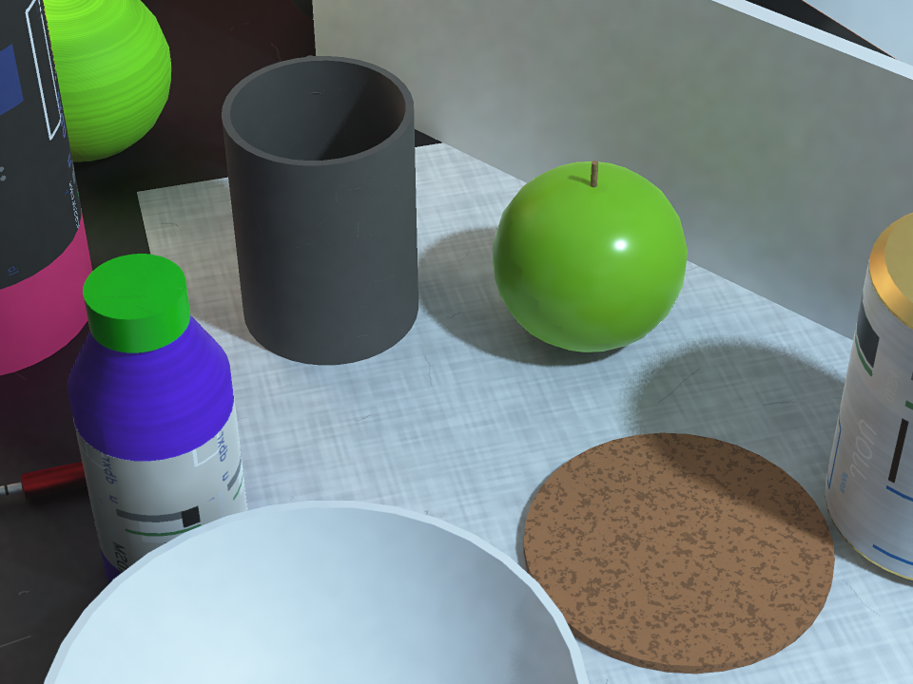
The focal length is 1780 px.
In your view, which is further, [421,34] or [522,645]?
[421,34]

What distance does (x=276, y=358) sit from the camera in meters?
0.675

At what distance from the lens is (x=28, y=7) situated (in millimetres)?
598

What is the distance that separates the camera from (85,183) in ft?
2.487

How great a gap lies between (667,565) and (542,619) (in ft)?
0.265

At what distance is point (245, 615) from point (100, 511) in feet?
0.187

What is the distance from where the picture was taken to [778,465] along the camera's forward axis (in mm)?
632

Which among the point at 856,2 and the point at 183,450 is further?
the point at 856,2

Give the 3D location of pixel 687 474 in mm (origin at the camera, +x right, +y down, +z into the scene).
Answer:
(81, 46, 623)

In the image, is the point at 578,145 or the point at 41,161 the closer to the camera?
the point at 41,161

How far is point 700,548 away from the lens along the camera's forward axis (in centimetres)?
59.8

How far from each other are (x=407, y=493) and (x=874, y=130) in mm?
207

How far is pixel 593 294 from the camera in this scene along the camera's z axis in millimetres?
634

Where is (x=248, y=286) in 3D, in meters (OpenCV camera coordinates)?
(-0.078, -0.021, 0.666)

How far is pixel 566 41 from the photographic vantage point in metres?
0.697

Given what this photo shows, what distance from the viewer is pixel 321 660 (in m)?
0.559

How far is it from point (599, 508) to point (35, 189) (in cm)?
22.9
